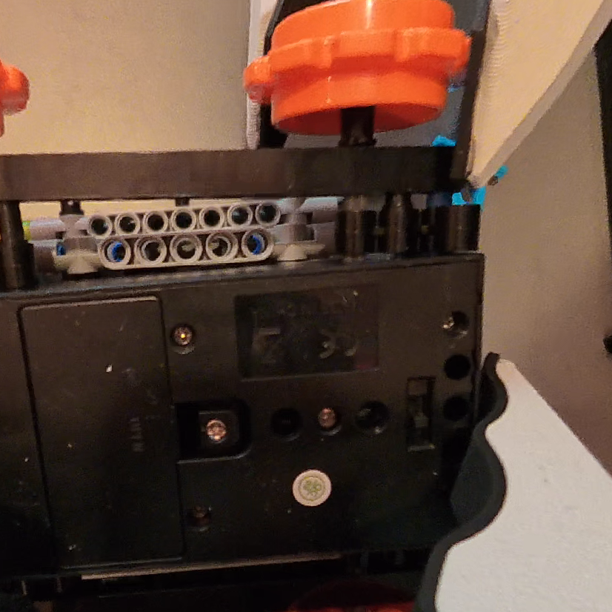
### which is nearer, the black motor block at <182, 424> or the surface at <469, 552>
The surface at <469, 552>.

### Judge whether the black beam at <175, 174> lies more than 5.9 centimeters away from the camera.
Yes.

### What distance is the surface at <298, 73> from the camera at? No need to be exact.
Around 11 centimeters.

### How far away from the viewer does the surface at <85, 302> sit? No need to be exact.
Around 10 centimeters.

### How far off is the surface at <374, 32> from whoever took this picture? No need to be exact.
Around 10 centimeters.

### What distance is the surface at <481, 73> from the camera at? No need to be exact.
Around 11 centimeters.

